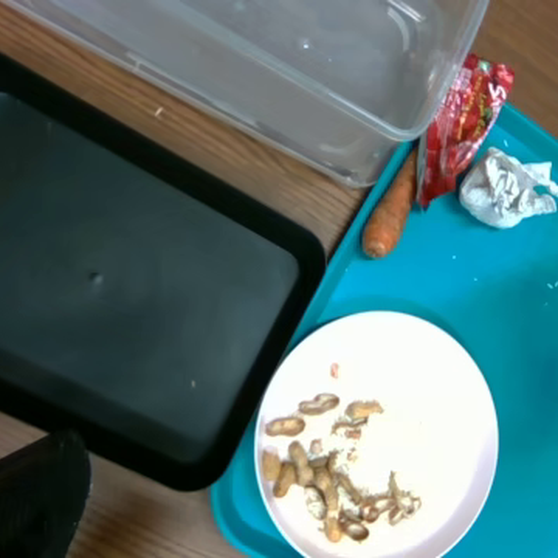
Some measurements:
**Which side should I shove the red snack wrapper from, left or right, so it slides out of the frame across the more distant side edge?
[A] right [B] left**
A

**If the red snack wrapper were knocked straight sideways toward the farther of the photo's left and right edges, which edge would it head for, right or left?
[A] left [B] right**
A

